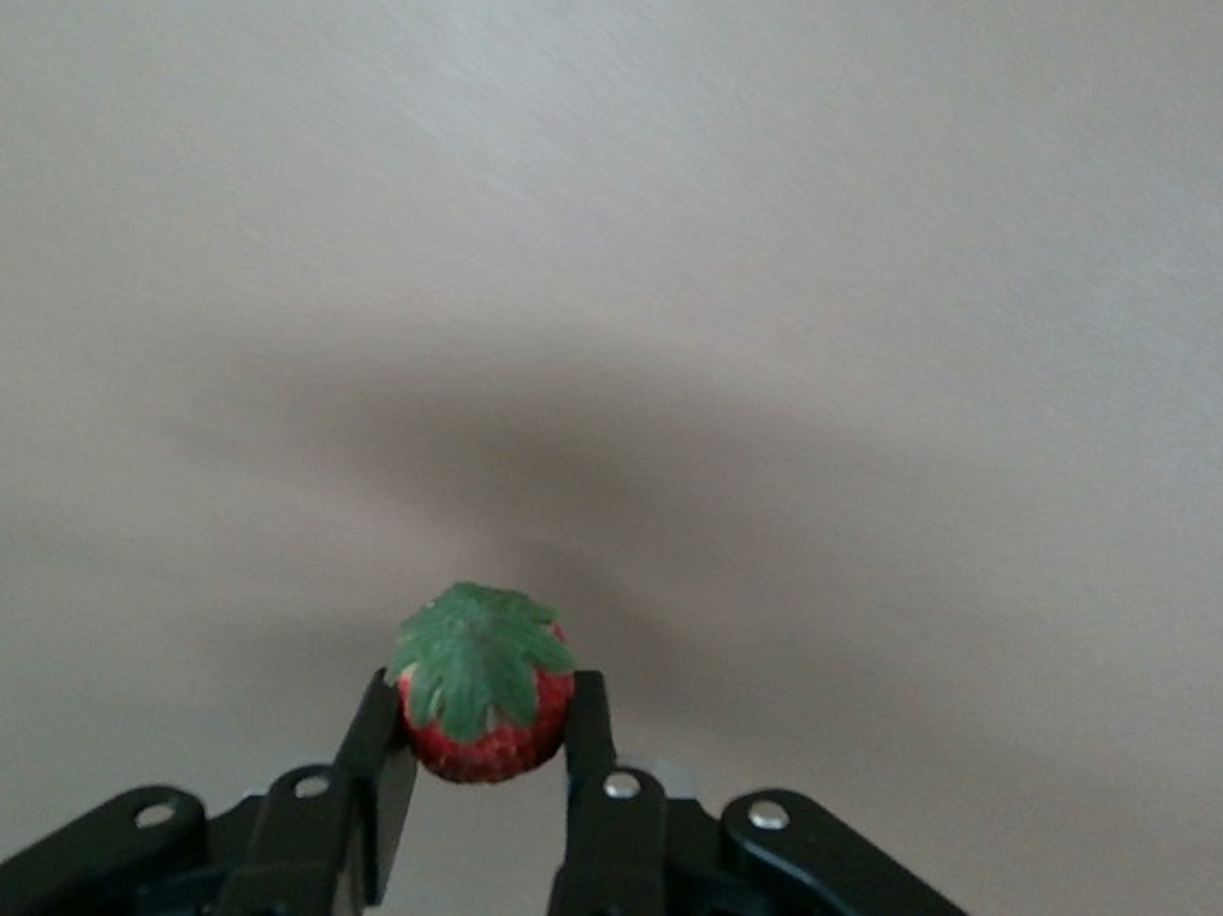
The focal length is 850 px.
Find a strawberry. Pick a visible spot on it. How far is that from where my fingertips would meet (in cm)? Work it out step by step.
Where the fingertips would meet: pixel (486, 720), depth ~ 16.4 cm
Strawberry: pixel (481, 665), depth ~ 14.4 cm
Ahead = object depth - fingertip depth = 14.4 - 16.4 = -2.0 cm
Right of the fingertips ~ 0.0 cm
Down from the fingertips ~ -1.7 cm
Total distance = sqrt(ahead**2 + right**2 + down**2) = sqrt((-2.0)**2 + 0.0**2 + (-1.7)**2) = 2.6 cm
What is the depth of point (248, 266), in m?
0.211
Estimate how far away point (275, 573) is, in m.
0.226
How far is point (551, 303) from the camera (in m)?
0.212
